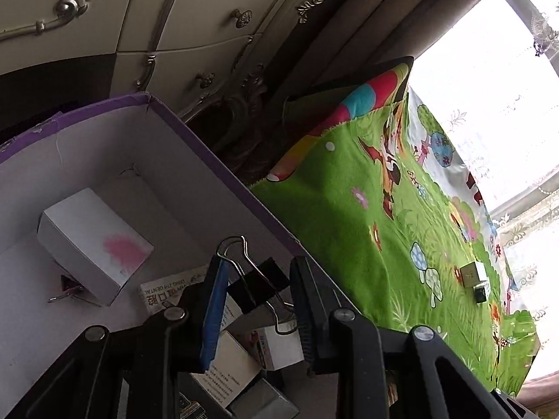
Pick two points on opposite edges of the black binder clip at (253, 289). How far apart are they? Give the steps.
Actual size ≈ 2.5 cm
Edges: (236, 302), (281, 269)
Apparent size = √((281 − 236)² + (302 − 269)²) = 56 px
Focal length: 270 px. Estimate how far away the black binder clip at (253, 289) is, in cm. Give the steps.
Depth = focal length × actual size / apparent size = 270 × 2.5 / 56 = 12.1 cm
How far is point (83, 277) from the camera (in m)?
0.171
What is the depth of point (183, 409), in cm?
12.3
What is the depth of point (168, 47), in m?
0.260
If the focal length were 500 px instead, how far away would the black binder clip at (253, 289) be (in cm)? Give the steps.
Depth = focal length × actual size / apparent size = 500 × 2.5 / 56 = 22.3 cm
